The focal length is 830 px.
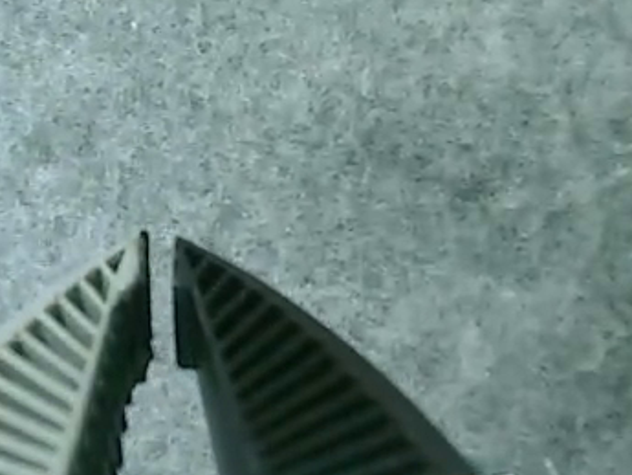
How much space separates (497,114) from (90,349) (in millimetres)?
138

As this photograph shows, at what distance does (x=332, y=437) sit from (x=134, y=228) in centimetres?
12.9

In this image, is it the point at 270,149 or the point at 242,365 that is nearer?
the point at 242,365

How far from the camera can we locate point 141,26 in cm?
21.0

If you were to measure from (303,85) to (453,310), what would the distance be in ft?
0.225

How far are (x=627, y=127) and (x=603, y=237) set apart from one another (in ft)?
0.092

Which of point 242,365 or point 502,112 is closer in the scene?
point 242,365

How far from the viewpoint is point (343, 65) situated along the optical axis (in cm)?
21.2

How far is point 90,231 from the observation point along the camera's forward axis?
21.2 centimetres

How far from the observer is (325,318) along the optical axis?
8.45 inches

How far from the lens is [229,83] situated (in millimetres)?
211

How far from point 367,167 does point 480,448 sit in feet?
0.246

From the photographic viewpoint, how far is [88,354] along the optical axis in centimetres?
10.5

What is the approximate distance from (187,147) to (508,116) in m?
0.082

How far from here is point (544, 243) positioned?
214 millimetres

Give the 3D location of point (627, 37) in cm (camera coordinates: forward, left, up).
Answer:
(21.3, -7.8, 5.0)

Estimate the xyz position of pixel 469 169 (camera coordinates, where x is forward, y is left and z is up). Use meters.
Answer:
(0.213, -0.039, 0.017)

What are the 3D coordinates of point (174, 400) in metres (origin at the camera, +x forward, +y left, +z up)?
(0.214, 0.036, -0.042)

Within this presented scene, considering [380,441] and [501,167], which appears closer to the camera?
[380,441]

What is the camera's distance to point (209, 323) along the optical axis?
115 millimetres

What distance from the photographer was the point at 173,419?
21.5cm
